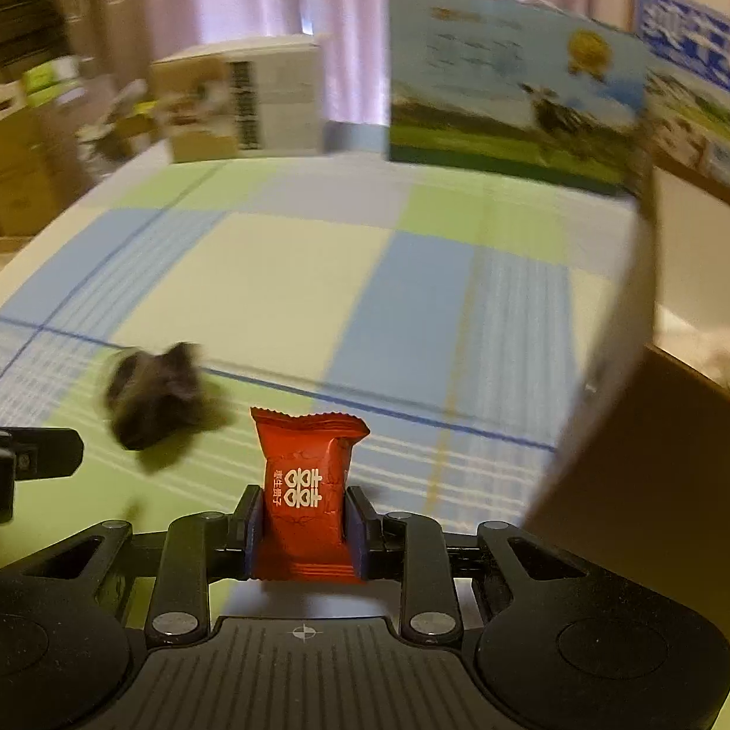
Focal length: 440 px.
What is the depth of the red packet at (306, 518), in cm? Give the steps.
Physical size ≈ 5.3 cm
Edge pixels: (305, 579), (310, 416)
Size in the image = √((310 − 305)² + (579 − 416)²) = 163 px
Distance from the camera = focal length × physical size / size in the image = 440 × 5.3 / 163 = 14.3 cm
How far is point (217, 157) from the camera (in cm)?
45.0
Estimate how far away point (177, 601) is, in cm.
6.3
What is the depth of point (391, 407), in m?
0.223
